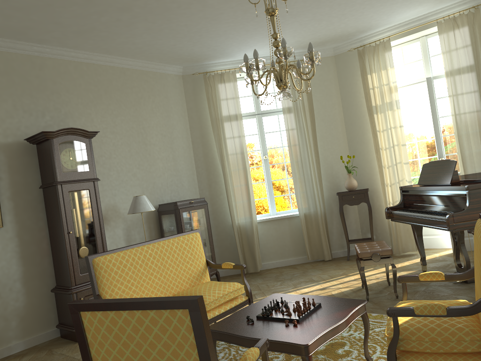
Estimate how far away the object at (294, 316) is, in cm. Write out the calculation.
Endpoints: (256, 316), (321, 306)
Actual size ~ 49.7 cm
Size in pixels = sqrt((321 - 256)**2 + (316 - 306)**2) = 66 px
Focal length ~ 420 px
Distance from the camera = focal length * actual size / size in pixels = 420 * 49.7 / 66 = 316.3 cm
